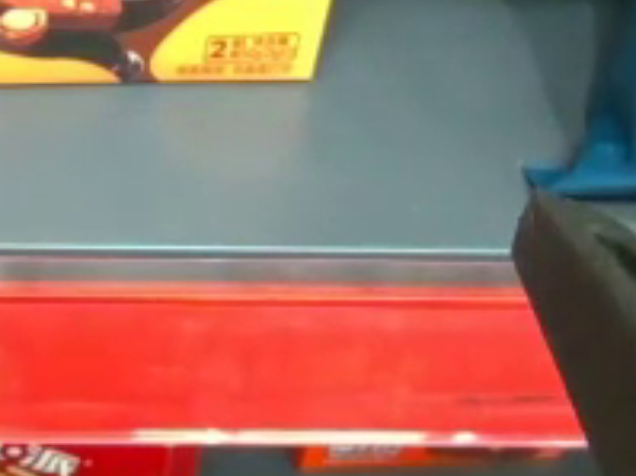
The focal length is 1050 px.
1. In this picture, how far from the camera is pixel (113,279)? No need to be exact.
0.23 meters
2. In this picture, how far from the camera is pixel (318,289)? No need to be exact.
0.24 meters
3. In this picture, how far from the camera is pixel (126,321)? No need to be exact.
0.23 meters
4. In this picture, how far from the camera is pixel (234,394)? No need to be exact.
0.25 meters
5. In this picture, how far from the camera is pixel (27,423)? No need to be exact.
0.24 meters
6. In this picture, how far from the camera is pixel (279,107)? No need to be exact.
0.27 meters
7. Determine the distance from pixel (113,279) to pixel (318,289). No need to be exact.
0.05 meters
8. If I drew a straight line from pixel (279,107) to pixel (404,68), how long would it be? No need to be exact.
0.04 meters
